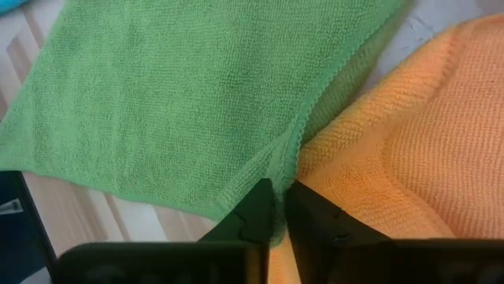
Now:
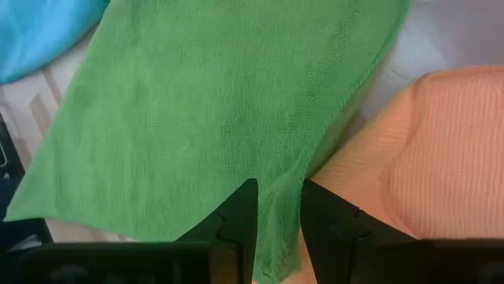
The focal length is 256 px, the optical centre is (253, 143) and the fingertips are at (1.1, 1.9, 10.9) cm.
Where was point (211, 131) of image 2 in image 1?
[211, 85]
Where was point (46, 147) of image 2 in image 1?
[24, 95]
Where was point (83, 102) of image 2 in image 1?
[69, 45]
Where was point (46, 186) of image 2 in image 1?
[25, 137]
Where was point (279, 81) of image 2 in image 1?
[290, 37]
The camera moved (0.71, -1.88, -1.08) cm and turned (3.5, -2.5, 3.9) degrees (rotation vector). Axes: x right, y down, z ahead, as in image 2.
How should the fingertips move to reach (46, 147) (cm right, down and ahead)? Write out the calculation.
Same point in image 1: (24, 95)
Lens distortion: small
Corrected for the turn = (24, 95) rotated by (-3.5, 2.5, -3.9) degrees = (43, 127)
Disparity in y = 127 - 147 = -20 px
Pixels from centre = 127 - 143 = -16 px
Depth = (focal length * move down - pixels from centre * move ahead) / disparity = (256 * (-1.88) - (-16) * (-1.08)) / (-20) = (-481.28 - 17.28) / (-20) = -498.56 / (-20) = 24.9 cm
Right of the camera: about -20.5 cm
Down from the camera: about 0.5 cm
From the fingertips = (right, down, depth) - fingertips = (-20.5, 0.5, 24.9) - (1.1, 1.9, 10.9) = (-21.6, -1.4, 14.0) cm
Would closing now pinch that exact spot? no
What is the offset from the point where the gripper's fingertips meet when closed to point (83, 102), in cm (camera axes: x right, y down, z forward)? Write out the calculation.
Same point in image 1: (69, 45)
Lens distortion: small
Corrected for the turn = (69, 45) rotated by (-3.5, 2.5, -3.9) degrees = (83, 77)
Disparity in y = 77 - 102 = -25 px
Pixels from centre = 77 - 143 = -66 px
Depth = (focal length * move down - pixels from centre * move ahead) / disparity = (256 * (-1.88) - (-66) * (-1.08)) / (-25) = (-481.28 - 71.28) / (-25) = -552.56 / (-25) = 22.1 cm
Right of the camera = (x - centre x) * depth / focal length = (83 - 253) * 22.1 / 256 = -14.7 cm
Down from the camera = (y - centre y) * depth / focal length = (102 - 143) * 22.1 / 256 = -3.5 cm
From the fingertips = (right, down, depth) - fingertips = (-14.7, -3.5, 22.1) - (1.1, 1.9, 10.9) = (-15.8, -5.4, 11.2) cm
Would closing now pinch that exact spot? no
